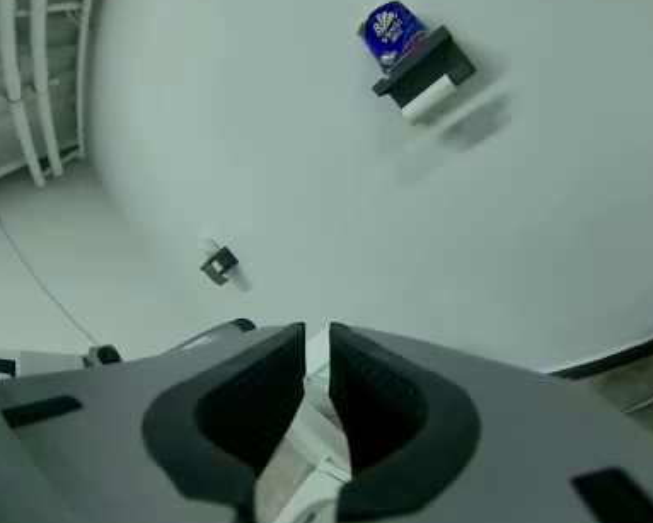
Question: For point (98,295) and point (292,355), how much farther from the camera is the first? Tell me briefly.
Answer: Around 60.2 inches deeper.

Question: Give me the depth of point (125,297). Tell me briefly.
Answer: Roughly 69.7 inches.

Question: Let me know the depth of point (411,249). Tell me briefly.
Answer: About 27.3 inches.

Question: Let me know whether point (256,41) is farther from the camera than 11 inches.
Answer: yep

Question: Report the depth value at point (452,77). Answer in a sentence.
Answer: I'd say 13.2 inches.

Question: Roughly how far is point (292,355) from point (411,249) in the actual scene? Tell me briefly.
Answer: Best guess: 25.1 inches.

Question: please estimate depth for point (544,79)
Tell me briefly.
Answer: 12.3 inches or so.

